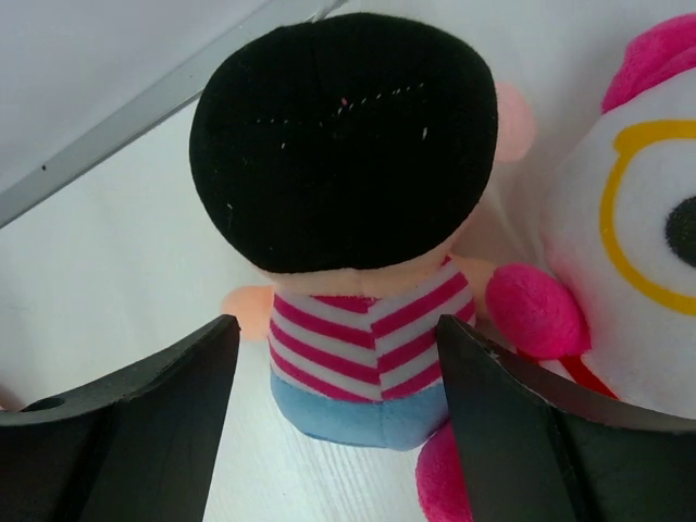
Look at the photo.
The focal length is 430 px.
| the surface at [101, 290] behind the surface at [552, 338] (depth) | 6.2 inches |
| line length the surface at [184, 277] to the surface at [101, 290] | 2.9 inches |
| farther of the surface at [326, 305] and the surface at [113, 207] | the surface at [113, 207] |
